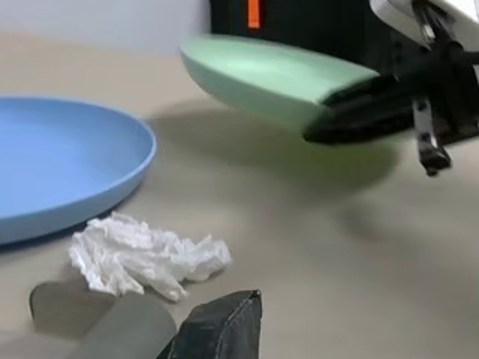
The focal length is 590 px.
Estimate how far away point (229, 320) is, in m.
0.081
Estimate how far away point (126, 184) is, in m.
0.322
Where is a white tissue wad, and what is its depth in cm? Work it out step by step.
Position in the image: (121, 256)
Edge pixels: (72, 243), (209, 277)
Size in the image = sqrt((209 - 72)^2 + (277 - 243)^2) = 141 px
True size ≈ 6.3 cm
Depth = focal length * true size / size in the image = 590 * 6.3 / 141 = 26.4 cm
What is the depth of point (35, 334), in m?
0.236
